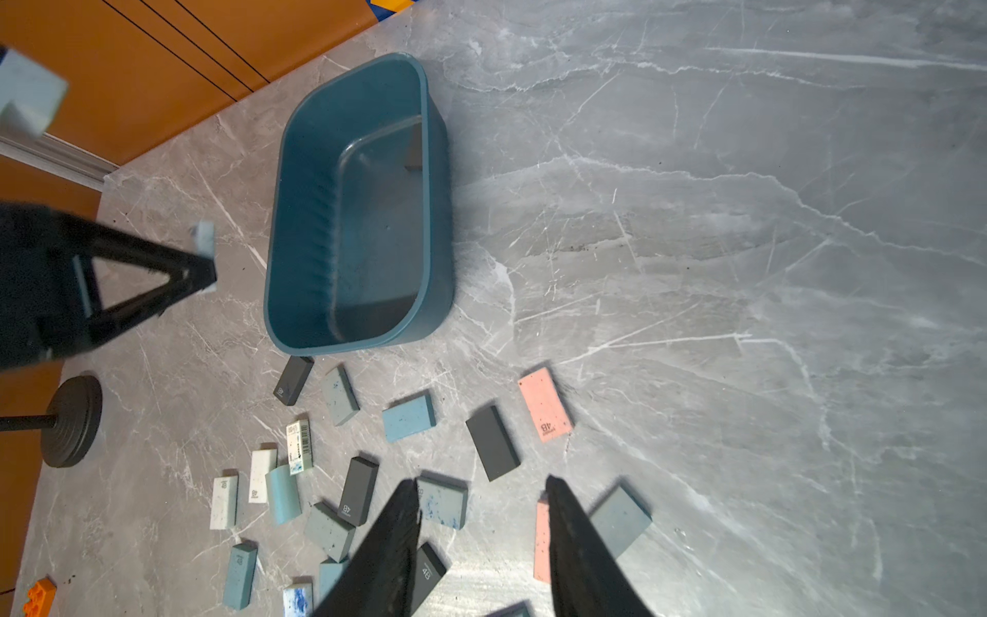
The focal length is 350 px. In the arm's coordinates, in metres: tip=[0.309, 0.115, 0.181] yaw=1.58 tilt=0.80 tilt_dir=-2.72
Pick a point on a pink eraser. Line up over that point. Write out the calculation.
Pink eraser: at (545, 404)
Where the gripper would land: (573, 438)
Offset right in the image ~ -0.018 m
Offset up in the image ~ 0.022 m
Image right, in the arm's axes = (cos(yaw), sin(yaw)) = (cos(1.58), sin(1.58)) = (-0.009, 1.000)
Image up, in the arm's axes = (-sin(yaw), cos(yaw)) = (-1.000, -0.009)
Move = offset right * image right + offset up * image up = -0.018 * (-0.009, 1.000) + 0.022 * (-1.000, -0.009) = (-0.022, -0.018) m
Target = tip + move = (0.309, 0.115) + (-0.022, -0.018) = (0.287, 0.097) m
Distance to move = sqrt((-0.022)**2 + (-0.018)**2) = 0.028 m
Lined up before the move (within 0.02 m)? 0.028 >= 0.02, so no
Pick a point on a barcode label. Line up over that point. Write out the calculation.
Barcode label: at (299, 446)
Where the gripper would land: (573, 438)
Offset right in the image ~ -0.249 m
Offset up in the image ~ -0.017 m
Image right, in the arm's axes = (cos(yaw), sin(yaw)) = (cos(1.58), sin(1.58)) = (-0.009, 1.000)
Image up, in the arm's axes = (-sin(yaw), cos(yaw)) = (-1.000, -0.009)
Move = offset right * image right + offset up * image up = -0.249 * (-0.009, 1.000) + (-0.017) * (-1.000, -0.009) = (0.019, -0.249) m
Target = tip + move = (0.309, 0.115) + (0.019, -0.249) = (0.328, -0.134) m
Distance to move = sqrt(0.019**2 + (-0.249)**2) = 0.250 m
Lined up before the move (within 0.02 m)? 0.250 >= 0.02, so no
